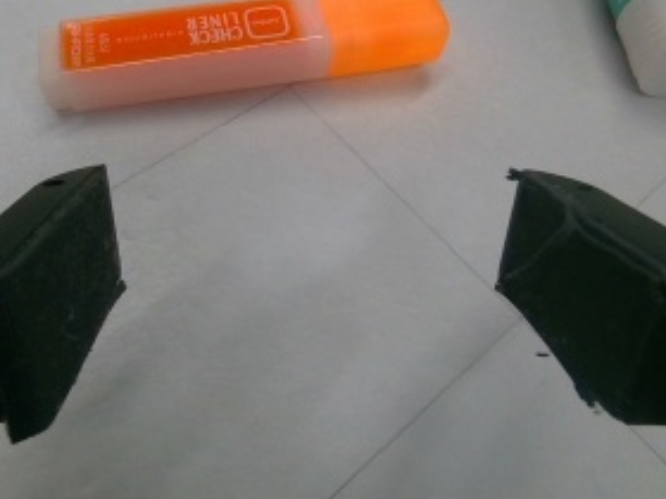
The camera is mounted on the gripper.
is point (1,355) further away than 0.1m from cam
Return a boolean.
false

is point (529,10) further away than 0.15m from cam
Return a boolean.
true

is point (24,153) further away than 0.3m from cam
Return a boolean.
false

is point (343,86) further away than 0.4m from cam
Return a boolean.
false

is point (46,348) further away than 0.1m from cam
Return a boolean.
false

is point (122,359) further away than 0.078m from cam
Return a boolean.
true

Give the depth of point (51,84) relative to the camera. Use m. Leave out the unit.
0.129

